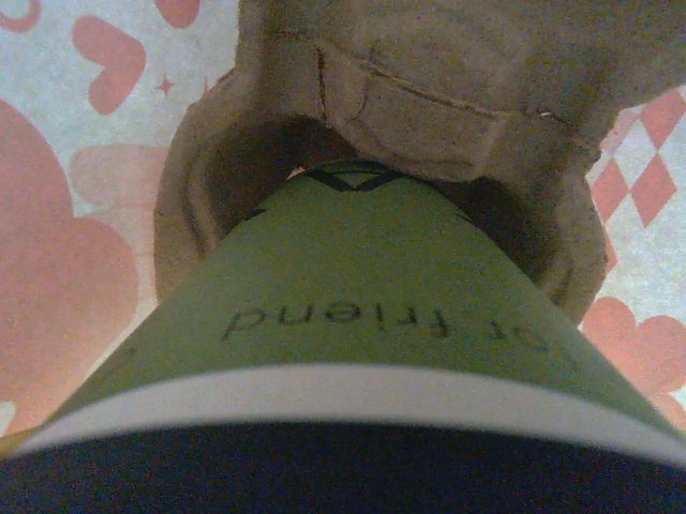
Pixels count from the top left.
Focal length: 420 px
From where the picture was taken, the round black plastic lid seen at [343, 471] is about 4.0 cm away.
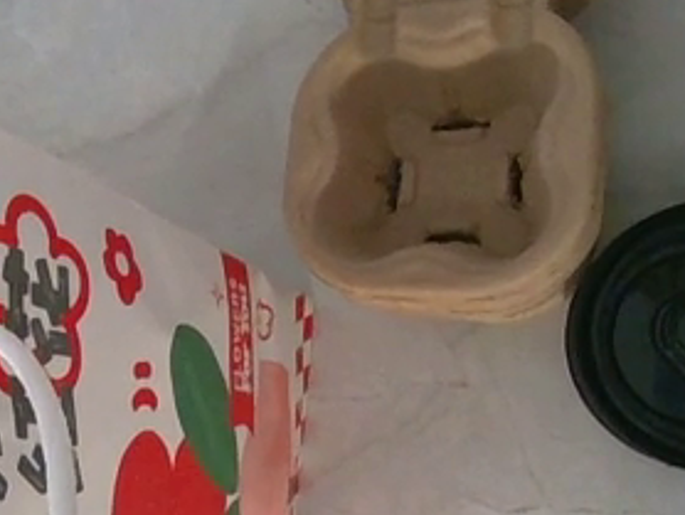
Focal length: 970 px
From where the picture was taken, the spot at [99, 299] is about 25.2 cm away.
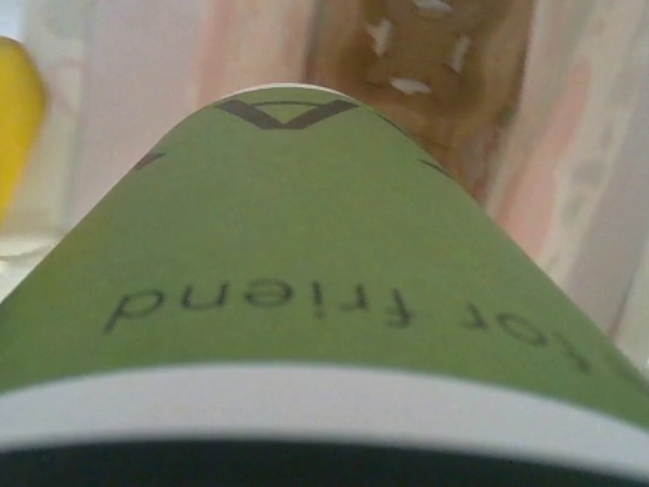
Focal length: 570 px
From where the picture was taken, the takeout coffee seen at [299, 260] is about 6.7 cm away.
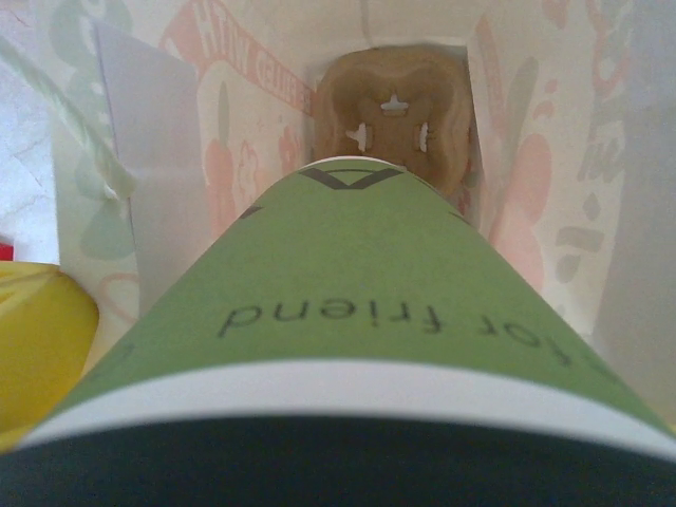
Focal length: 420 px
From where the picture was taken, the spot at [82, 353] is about 9.1 cm away.
